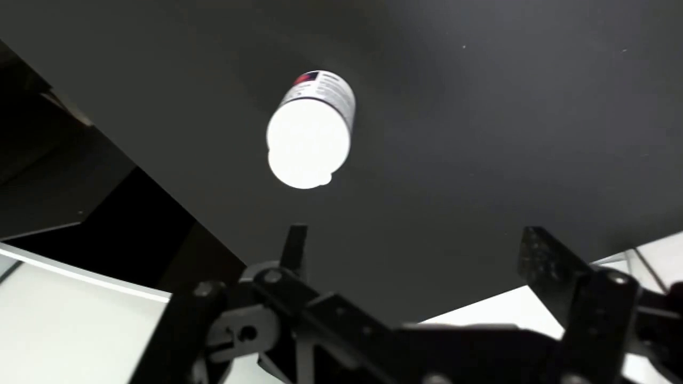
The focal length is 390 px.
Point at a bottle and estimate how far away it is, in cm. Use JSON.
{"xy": [309, 133], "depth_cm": 24.8}
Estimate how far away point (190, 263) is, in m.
1.332
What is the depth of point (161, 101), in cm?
33.6
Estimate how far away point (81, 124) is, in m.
1.188
